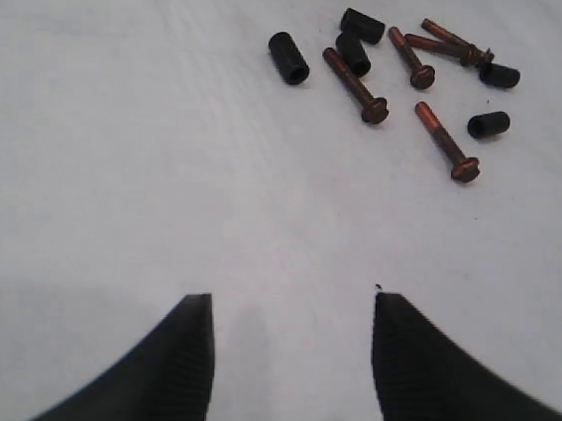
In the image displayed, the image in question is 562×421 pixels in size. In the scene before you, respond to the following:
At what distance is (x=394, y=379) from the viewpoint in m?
0.100

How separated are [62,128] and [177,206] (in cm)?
6.4

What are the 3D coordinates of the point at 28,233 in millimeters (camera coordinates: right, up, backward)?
(-98, -9, -194)

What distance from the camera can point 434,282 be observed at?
0.875 ft

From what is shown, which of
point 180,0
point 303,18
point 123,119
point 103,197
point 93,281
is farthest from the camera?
point 303,18

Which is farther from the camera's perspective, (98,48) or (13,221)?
(98,48)

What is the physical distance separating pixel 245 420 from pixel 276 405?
0.014 metres

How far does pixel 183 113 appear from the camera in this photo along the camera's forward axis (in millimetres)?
266

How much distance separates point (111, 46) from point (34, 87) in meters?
0.056

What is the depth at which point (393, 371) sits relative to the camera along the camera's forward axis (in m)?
0.102

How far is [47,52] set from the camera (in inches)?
9.98

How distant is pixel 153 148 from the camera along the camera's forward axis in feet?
0.798

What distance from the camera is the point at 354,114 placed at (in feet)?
1.080

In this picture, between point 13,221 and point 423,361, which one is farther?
point 13,221

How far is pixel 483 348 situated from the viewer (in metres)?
0.254

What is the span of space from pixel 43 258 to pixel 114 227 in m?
0.030

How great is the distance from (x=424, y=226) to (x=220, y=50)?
16.9cm

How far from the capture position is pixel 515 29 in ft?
1.775

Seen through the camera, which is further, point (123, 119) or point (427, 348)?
point (123, 119)

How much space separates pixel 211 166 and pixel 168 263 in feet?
0.206

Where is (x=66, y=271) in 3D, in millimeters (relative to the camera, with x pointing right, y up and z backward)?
(-82, -23, -191)

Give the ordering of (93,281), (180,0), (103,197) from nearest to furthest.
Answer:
(93,281), (103,197), (180,0)

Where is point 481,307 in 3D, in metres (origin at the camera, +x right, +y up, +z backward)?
(0.110, -0.053, -0.270)
